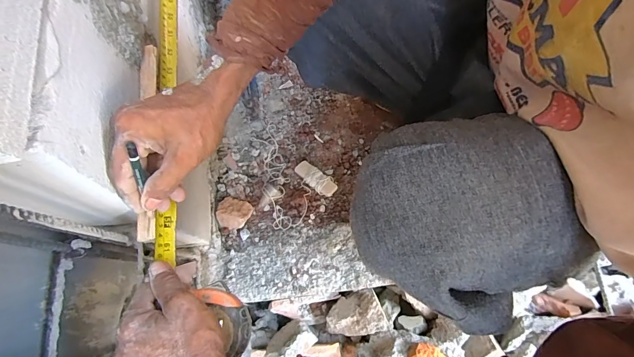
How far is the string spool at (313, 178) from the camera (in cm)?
66.9
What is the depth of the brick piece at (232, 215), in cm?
61.6
